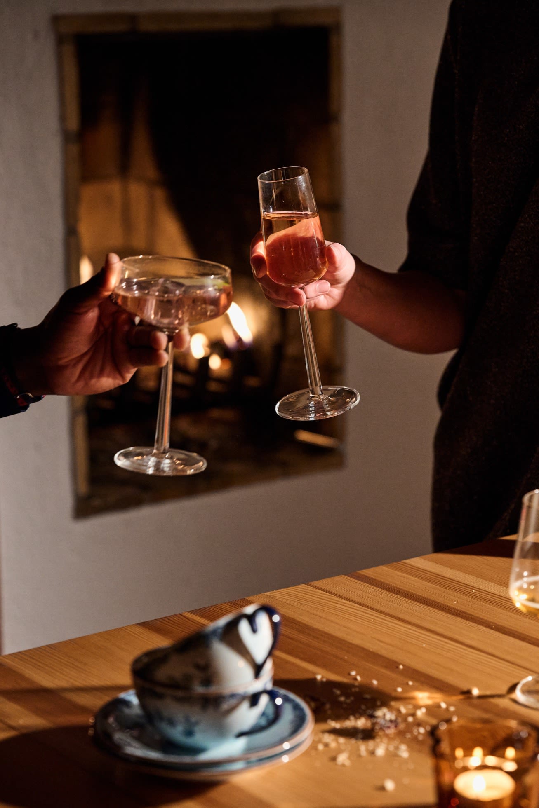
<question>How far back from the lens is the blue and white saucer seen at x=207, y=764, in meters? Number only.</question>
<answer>1.06</answer>
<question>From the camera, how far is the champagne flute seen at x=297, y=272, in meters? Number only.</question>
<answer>1.47</answer>
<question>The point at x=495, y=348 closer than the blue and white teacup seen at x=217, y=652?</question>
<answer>No</answer>
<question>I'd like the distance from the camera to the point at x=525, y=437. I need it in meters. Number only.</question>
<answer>1.66</answer>
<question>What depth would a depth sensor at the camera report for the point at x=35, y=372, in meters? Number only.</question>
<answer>1.51</answer>
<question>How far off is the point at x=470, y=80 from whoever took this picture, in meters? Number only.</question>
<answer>1.68</answer>
